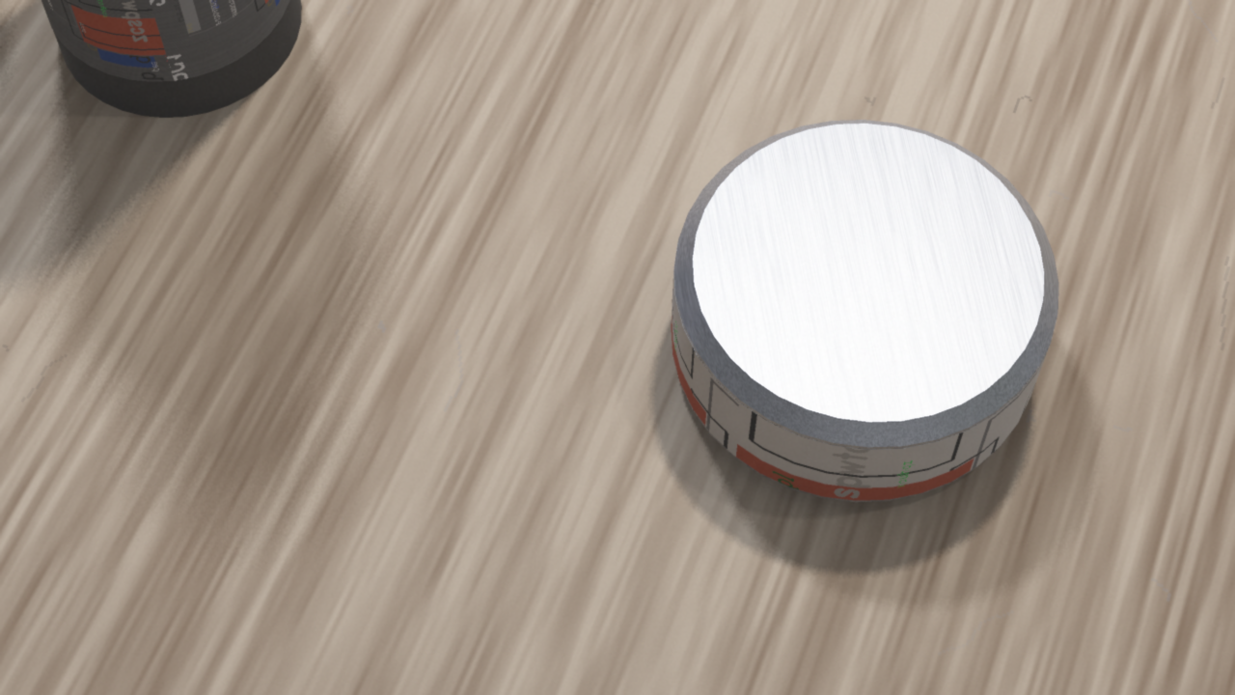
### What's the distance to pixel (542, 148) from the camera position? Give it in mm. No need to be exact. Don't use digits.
five hundred five millimetres

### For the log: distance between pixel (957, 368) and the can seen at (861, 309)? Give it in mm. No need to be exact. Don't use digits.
twenty-five millimetres

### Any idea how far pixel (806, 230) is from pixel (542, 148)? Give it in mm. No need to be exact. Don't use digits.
eighty-four millimetres

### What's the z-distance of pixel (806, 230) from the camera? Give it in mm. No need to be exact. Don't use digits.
four hundred fifty-two millimetres

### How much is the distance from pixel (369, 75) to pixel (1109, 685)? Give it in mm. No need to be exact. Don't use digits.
two hundred thirty-four millimetres

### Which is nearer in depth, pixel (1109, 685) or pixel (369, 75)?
pixel (1109, 685)

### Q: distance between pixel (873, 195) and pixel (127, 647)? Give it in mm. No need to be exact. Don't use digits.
one hundred ninety-one millimetres

